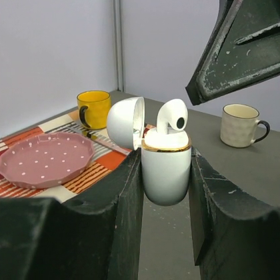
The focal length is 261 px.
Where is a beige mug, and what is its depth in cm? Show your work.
Position in the image: (241, 124)
Endpoints: (244, 104), (244, 147)
Size in the image = 147 − 104 = 43 px
True size ≈ 11.2 cm
Depth = focal length × true size / size in the image = 261 × 11.2 / 43 = 68.0 cm
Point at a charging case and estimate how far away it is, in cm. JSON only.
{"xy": [166, 172], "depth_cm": 10.7}
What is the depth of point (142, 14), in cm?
90.5
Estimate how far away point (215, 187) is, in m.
0.09
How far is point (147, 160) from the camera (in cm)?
11.0
